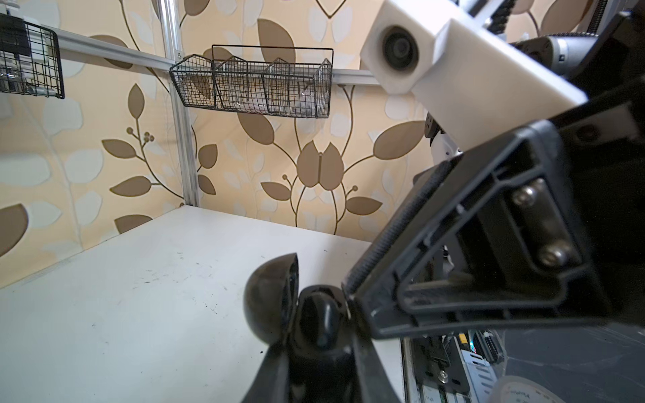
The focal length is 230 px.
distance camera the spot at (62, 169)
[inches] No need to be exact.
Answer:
~19 in.
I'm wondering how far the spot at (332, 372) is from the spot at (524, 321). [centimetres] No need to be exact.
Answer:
~6 cm.
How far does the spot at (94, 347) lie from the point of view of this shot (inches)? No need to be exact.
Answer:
~13 in.
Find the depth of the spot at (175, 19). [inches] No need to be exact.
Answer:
~26 in.
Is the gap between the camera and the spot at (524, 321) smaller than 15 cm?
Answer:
Yes.
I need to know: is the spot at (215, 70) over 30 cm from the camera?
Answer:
Yes.
